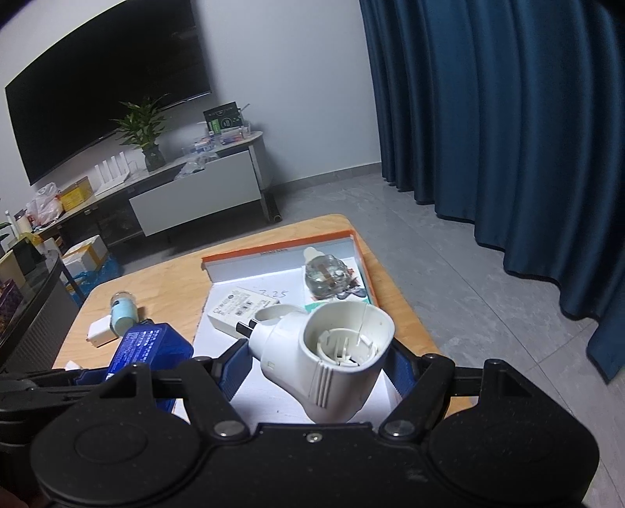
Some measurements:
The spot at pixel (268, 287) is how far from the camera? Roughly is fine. ~0.40 m.
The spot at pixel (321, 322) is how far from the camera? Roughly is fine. ~0.12 m.
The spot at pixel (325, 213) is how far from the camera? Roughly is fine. ~1.44 m.
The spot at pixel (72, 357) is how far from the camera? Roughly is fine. ~0.35 m.
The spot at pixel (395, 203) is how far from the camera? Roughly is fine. ~1.41 m.
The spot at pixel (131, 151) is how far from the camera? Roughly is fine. ~1.31 m.
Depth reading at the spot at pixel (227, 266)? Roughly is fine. ~0.42 m.
